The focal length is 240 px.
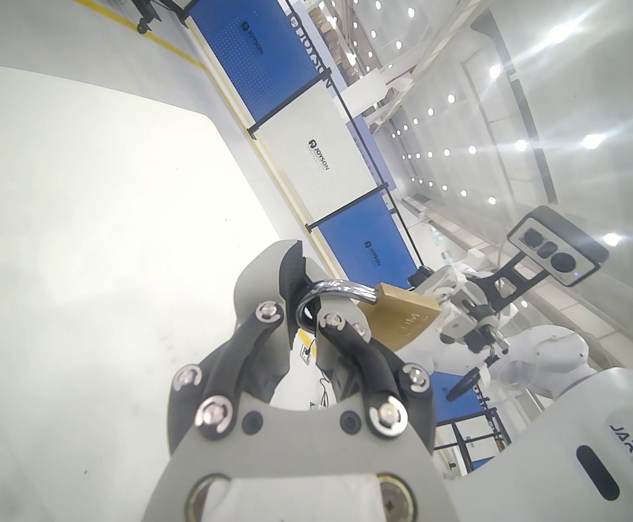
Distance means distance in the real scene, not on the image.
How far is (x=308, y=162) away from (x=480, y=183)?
18.545 ft

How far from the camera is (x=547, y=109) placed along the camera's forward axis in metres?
3.699

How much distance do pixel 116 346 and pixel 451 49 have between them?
7598 mm

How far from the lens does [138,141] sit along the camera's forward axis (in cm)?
37.5

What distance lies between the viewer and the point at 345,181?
9.883 feet

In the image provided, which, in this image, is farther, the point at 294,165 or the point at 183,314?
the point at 294,165

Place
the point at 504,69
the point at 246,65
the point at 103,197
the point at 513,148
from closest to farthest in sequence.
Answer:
1. the point at 103,197
2. the point at 246,65
3. the point at 504,69
4. the point at 513,148

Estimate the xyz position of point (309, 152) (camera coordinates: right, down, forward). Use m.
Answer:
(0.022, -1.350, 2.945)

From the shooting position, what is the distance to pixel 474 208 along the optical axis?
6712 millimetres

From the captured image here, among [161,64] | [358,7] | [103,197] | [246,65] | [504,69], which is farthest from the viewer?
[358,7]

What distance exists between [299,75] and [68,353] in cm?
326.4

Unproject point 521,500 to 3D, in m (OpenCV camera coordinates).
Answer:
(0.310, 0.347, 0.292)

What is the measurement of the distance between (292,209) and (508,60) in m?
4.982

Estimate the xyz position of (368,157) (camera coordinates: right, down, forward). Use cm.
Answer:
(74.1, -125.8, 287.2)

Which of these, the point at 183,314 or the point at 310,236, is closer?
the point at 183,314

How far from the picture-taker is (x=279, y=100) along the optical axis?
2.760m

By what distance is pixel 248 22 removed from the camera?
8.103ft

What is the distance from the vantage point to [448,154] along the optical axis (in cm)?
674.3

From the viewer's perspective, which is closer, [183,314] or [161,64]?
[183,314]

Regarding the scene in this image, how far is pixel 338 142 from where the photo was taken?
2.828 m

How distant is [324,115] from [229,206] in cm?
271.9

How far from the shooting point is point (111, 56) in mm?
1329

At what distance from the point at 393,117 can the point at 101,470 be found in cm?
906.9
